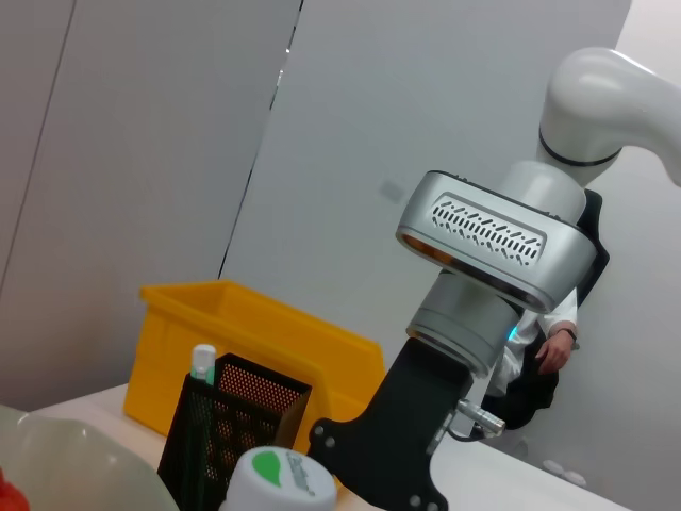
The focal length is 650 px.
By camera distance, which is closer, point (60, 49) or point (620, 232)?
point (60, 49)

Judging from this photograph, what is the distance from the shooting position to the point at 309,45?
2.857 feet

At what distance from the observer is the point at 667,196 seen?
2.44 m

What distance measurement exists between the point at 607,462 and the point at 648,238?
3.005 feet

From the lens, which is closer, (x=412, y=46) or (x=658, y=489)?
(x=412, y=46)

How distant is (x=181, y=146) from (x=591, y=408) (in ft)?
7.79

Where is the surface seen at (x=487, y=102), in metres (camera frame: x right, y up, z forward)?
(0.197, 0.196, 0.823)

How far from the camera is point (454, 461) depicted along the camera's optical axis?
2.362ft

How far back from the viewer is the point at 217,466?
0.42 meters

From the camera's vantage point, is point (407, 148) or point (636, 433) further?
point (636, 433)

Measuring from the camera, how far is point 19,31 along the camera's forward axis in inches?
18.38

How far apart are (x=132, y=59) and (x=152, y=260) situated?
0.24 m

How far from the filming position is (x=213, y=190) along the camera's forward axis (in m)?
0.82

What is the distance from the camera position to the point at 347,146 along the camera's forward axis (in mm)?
872

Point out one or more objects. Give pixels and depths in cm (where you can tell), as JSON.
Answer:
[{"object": "glue", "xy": [203, 365], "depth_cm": 42.4}, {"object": "black mesh pen holder", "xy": [229, 431]}]

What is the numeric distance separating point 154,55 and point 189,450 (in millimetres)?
378

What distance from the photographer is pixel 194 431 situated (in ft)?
1.40

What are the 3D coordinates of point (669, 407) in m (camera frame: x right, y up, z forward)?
(1.313, -0.583, 2.545)
